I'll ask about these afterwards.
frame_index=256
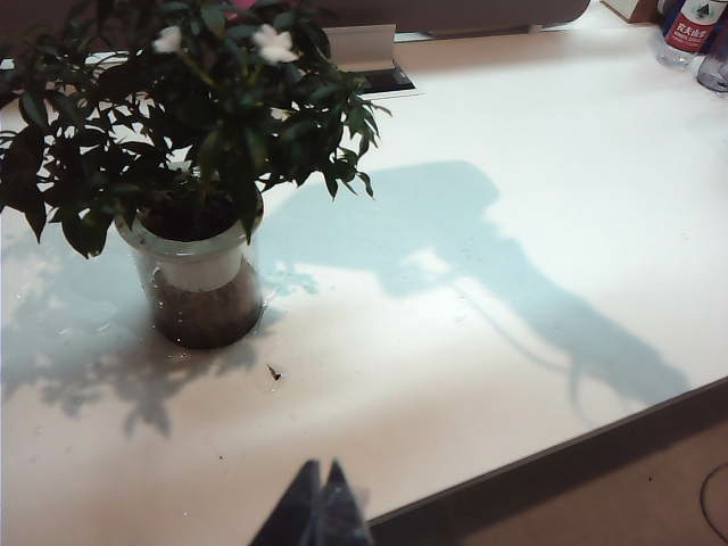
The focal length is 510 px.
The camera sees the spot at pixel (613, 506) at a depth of 110 centimetres.
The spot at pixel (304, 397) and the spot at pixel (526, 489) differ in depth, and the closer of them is the spot at pixel (304, 397).
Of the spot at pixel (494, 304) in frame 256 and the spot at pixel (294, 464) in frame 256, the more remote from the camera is the spot at pixel (494, 304) in frame 256.
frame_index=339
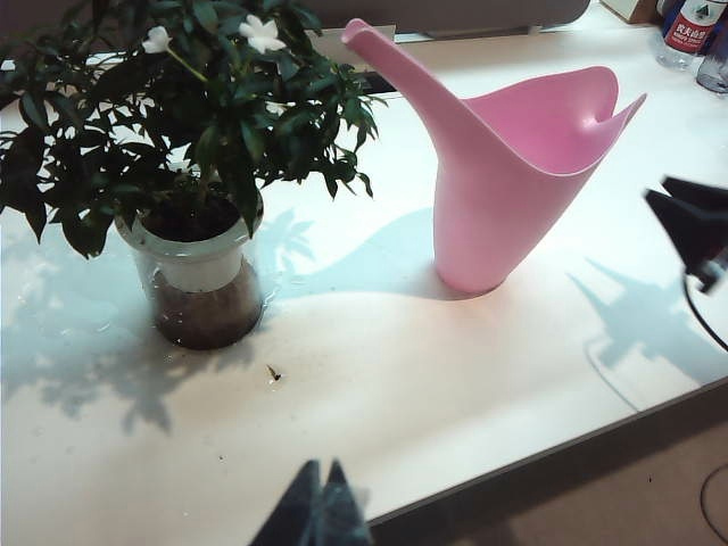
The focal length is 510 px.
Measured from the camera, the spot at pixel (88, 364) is 46 centimetres away.
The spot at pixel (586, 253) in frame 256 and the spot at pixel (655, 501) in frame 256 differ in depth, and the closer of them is the spot at pixel (586, 253) in frame 256.
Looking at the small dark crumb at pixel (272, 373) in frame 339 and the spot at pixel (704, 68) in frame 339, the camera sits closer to the small dark crumb at pixel (272, 373) in frame 339.
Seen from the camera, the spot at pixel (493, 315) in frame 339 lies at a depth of 55 centimetres.
